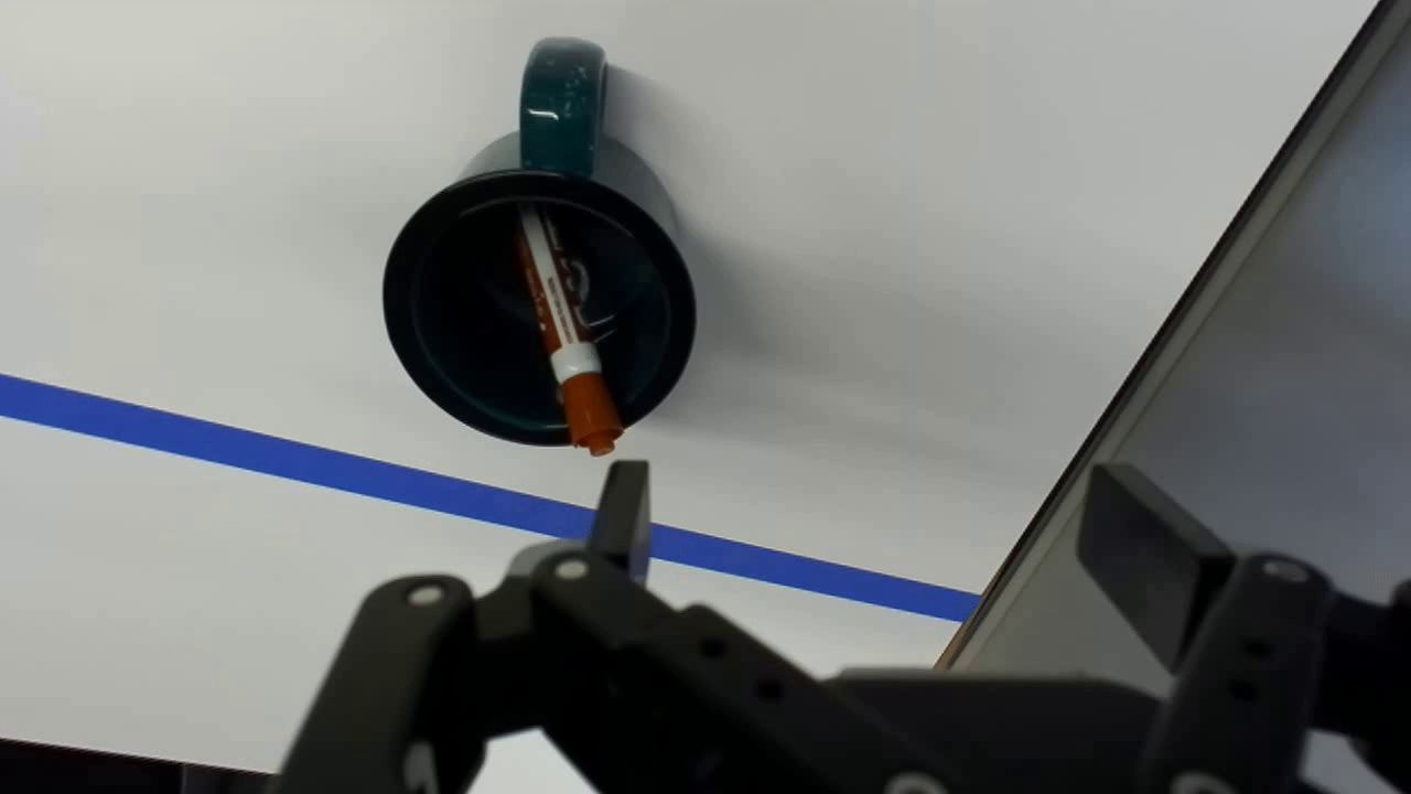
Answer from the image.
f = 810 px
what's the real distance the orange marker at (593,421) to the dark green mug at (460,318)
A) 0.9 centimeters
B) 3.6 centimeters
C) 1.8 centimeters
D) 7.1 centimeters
D
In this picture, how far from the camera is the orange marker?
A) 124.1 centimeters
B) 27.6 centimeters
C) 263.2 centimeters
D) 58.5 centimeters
B
